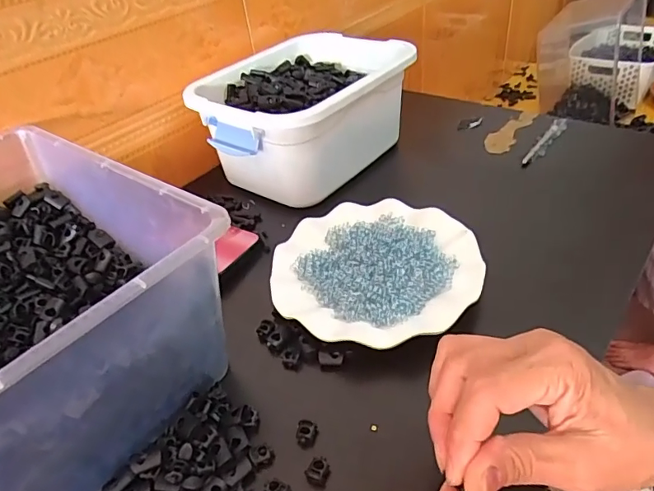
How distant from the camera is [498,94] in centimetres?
122.5

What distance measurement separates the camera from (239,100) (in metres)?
0.557

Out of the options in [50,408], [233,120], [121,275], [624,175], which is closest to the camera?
[50,408]

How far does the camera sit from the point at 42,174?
0.461 m

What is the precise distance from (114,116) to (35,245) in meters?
0.180

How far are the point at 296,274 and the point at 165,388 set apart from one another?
0.158m

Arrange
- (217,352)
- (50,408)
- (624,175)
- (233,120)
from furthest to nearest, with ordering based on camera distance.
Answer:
1. (624,175)
2. (233,120)
3. (217,352)
4. (50,408)

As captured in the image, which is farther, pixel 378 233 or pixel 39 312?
pixel 378 233

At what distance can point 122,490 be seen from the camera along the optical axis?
31.1cm

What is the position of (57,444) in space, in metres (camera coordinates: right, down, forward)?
(-0.150, 0.110, 0.268)

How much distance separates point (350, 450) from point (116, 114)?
42.0 cm

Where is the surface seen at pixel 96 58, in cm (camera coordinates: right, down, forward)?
(-23.3, -18.9, 48.9)

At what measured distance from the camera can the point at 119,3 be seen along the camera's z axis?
0.489m

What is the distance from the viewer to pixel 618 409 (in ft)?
0.720

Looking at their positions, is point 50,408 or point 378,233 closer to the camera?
point 50,408

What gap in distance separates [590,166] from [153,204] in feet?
1.638

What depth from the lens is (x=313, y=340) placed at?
1.261 ft

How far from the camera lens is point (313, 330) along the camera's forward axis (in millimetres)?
383

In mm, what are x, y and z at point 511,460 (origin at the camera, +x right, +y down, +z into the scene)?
(84, 97, 219)

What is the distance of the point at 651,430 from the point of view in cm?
22.1

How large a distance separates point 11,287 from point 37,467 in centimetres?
18.6

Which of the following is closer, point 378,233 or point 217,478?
point 217,478

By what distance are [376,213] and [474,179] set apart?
180mm
